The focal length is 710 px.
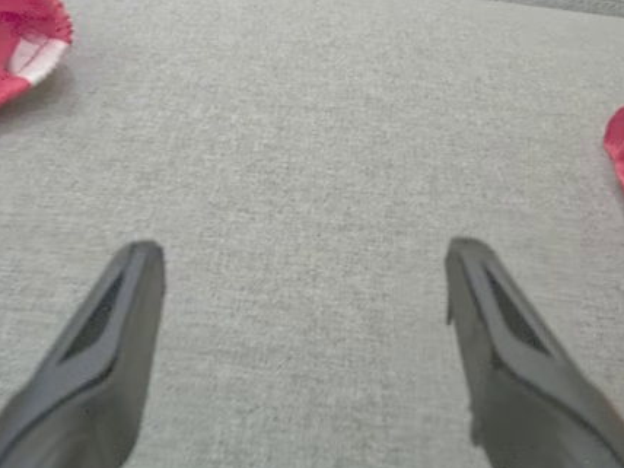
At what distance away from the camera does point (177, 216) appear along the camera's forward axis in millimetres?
218

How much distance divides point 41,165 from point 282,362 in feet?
0.358

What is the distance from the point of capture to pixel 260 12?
0.353m

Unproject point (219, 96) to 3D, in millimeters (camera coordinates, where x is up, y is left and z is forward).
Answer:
(53, 36, 274)

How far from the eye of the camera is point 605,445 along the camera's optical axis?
73 millimetres

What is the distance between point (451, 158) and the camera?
25.5 centimetres

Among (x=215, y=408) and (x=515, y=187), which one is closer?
(x=215, y=408)

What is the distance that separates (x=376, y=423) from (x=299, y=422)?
0.061 feet

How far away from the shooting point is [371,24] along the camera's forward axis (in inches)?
13.88

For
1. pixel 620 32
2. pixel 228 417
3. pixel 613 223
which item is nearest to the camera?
pixel 228 417

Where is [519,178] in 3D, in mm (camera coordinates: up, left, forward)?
(19, -72, 248)

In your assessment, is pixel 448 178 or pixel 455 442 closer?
pixel 455 442

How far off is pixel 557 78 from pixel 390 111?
0.092 metres

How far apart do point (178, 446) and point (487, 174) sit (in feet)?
0.470

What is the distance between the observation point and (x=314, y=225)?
221mm

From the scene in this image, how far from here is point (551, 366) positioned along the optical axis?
0.272 ft

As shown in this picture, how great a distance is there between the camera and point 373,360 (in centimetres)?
18.5

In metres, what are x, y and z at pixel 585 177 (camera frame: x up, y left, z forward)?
(0.020, -0.097, 0.254)

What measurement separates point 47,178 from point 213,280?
69 mm

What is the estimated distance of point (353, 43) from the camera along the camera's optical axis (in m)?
0.329

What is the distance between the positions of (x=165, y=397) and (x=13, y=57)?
15.7 centimetres

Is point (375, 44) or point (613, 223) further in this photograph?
point (375, 44)

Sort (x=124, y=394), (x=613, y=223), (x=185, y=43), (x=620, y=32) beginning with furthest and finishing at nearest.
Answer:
1. (x=620, y=32)
2. (x=185, y=43)
3. (x=613, y=223)
4. (x=124, y=394)
